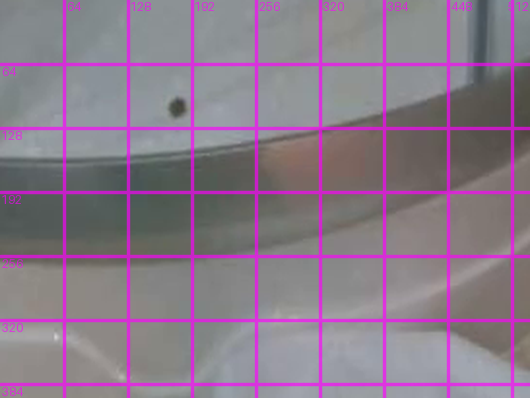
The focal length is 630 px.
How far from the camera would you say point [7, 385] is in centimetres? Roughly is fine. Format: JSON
{"answer_cm": 54}
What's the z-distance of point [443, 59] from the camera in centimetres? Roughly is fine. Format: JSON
{"answer_cm": 75}
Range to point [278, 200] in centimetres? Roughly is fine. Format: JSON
{"answer_cm": 46}
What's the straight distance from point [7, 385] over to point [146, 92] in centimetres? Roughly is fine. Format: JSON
{"answer_cm": 34}
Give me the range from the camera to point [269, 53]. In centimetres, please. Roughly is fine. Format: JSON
{"answer_cm": 83}
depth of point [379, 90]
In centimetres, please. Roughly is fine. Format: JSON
{"answer_cm": 72}
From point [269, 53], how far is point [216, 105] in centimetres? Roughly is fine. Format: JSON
{"answer_cm": 12}
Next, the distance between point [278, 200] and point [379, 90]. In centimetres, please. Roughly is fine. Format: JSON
{"answer_cm": 30}
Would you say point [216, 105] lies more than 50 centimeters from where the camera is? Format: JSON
{"answer": true}
